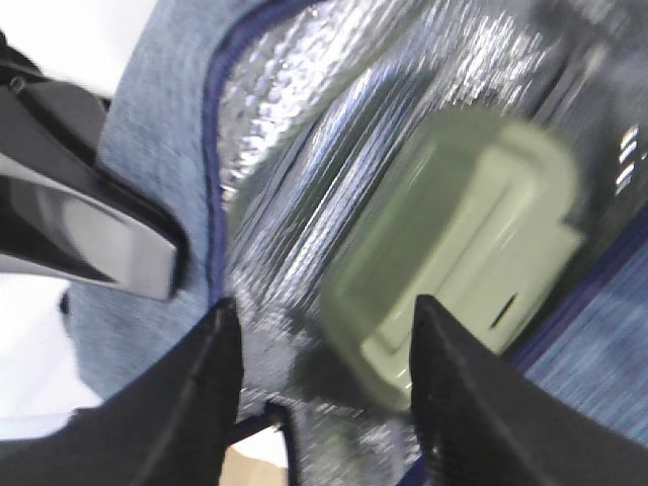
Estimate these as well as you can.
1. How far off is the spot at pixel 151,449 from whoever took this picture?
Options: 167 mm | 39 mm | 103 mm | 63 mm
63 mm
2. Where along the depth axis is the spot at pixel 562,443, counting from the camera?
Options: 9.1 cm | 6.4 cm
6.4 cm
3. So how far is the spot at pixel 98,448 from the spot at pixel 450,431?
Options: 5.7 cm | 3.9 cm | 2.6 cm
5.7 cm
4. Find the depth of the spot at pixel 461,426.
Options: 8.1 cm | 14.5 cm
8.1 cm
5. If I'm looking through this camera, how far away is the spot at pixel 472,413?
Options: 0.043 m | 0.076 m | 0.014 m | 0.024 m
0.076 m
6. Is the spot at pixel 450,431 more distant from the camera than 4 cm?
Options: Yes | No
Yes
